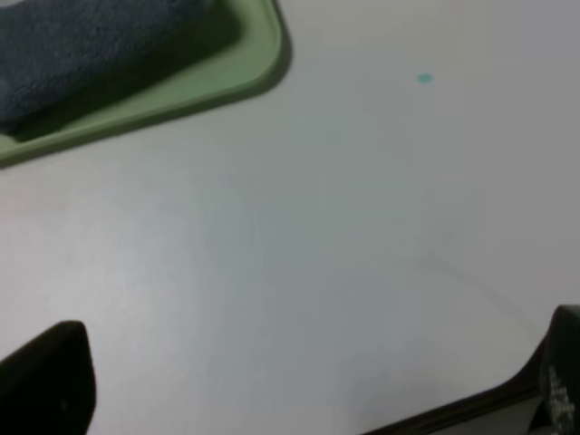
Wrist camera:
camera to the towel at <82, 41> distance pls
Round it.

0.32 m

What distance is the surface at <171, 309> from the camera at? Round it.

0.33 m

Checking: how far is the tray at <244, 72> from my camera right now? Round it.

0.36 m

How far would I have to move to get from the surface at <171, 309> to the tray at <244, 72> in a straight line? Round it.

0.16 m

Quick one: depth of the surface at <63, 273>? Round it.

0.33 m

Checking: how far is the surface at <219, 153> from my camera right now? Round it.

0.35 m

